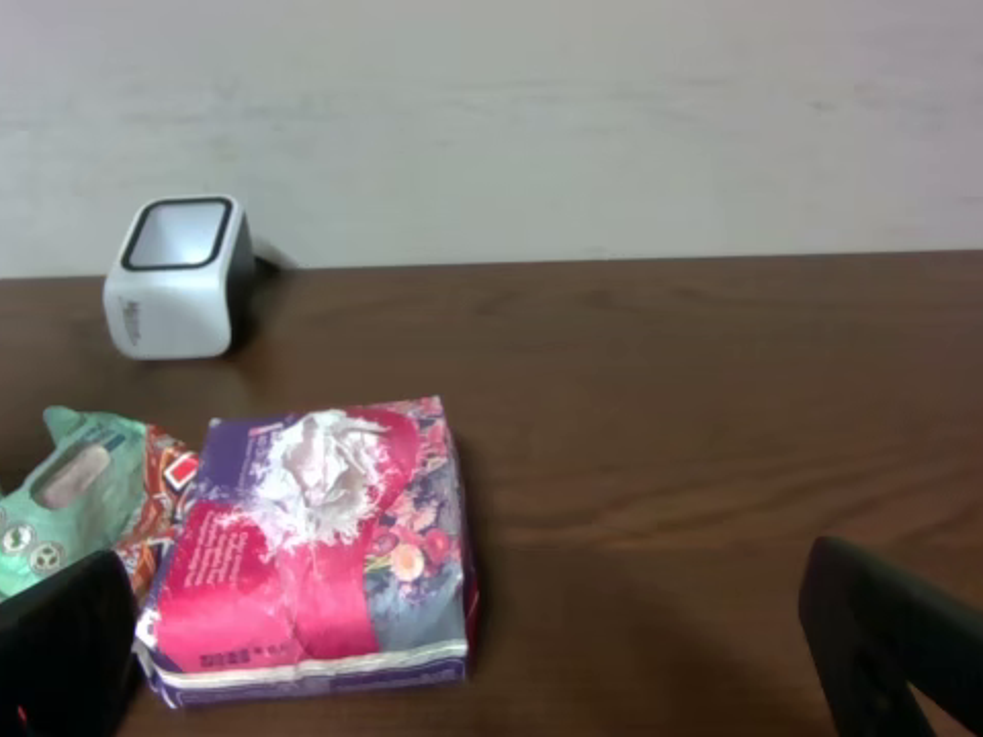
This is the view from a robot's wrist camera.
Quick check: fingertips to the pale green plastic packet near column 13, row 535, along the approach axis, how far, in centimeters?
15.5 centimeters

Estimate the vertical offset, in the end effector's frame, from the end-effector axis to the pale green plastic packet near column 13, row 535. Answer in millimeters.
down: 113 millimeters

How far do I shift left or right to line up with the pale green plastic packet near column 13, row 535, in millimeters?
left: 191 millimeters

